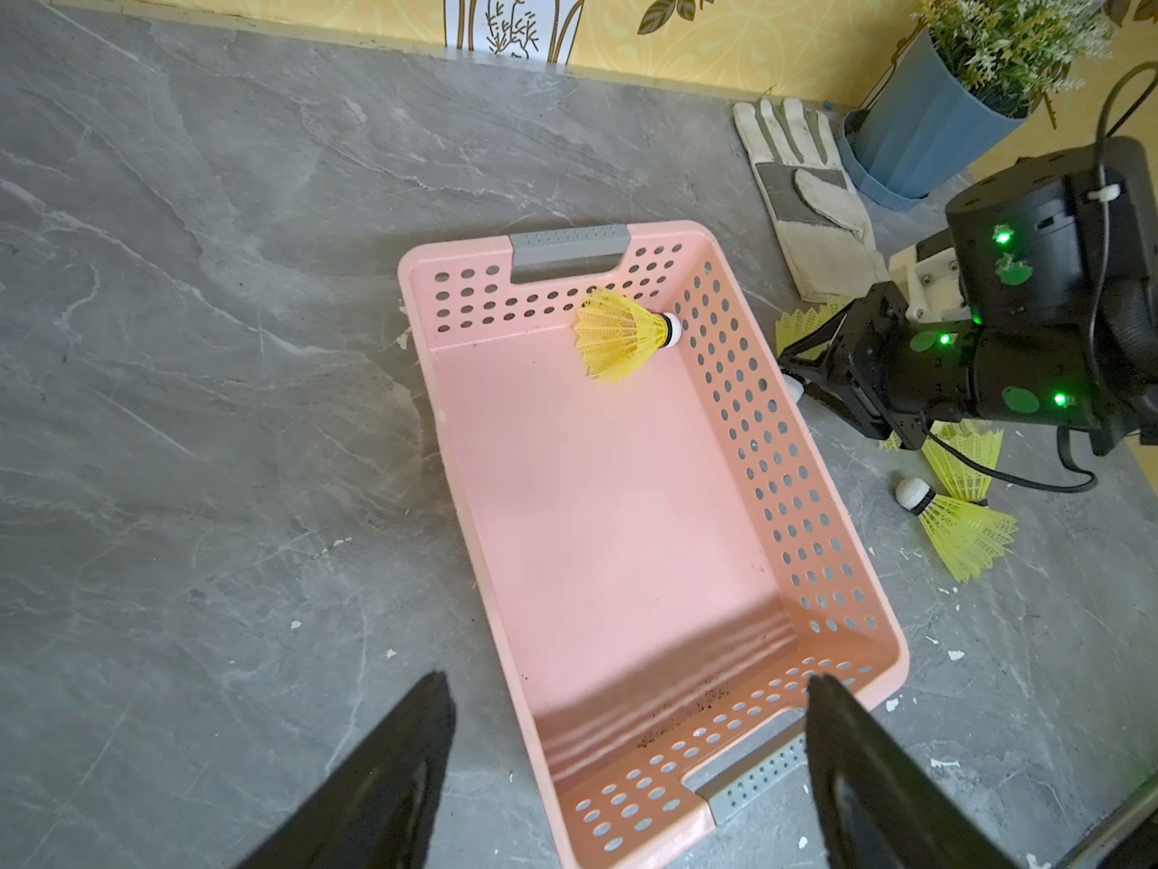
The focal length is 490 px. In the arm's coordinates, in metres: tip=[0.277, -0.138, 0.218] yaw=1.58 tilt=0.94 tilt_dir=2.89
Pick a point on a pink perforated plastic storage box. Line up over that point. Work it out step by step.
Pink perforated plastic storage box: pixel (677, 576)
Where the gripper would land: (517, 679)
Offset right in the picture: about 0.116 m
Offset up in the picture: about 0.056 m
Picture right, in the arm's axes = (cos(yaw), sin(yaw)) = (cos(1.58), sin(1.58)) = (-0.009, 1.000)
Picture up, in the arm's axes = (-sin(yaw), cos(yaw)) = (-1.000, -0.009)
Move = offset right * picture right + offset up * picture up = 0.116 * (-0.009, 1.000) + 0.056 * (-1.000, -0.009) = (-0.057, 0.115) m
Target = tip + move = (0.277, -0.138) + (-0.057, 0.115) = (0.220, -0.023) m
Distance to move = sqrt((-0.057)^2 + 0.115^2) = 0.128 m
Lined up before moving (within 0.02 m)? 0.128 >= 0.02, so no
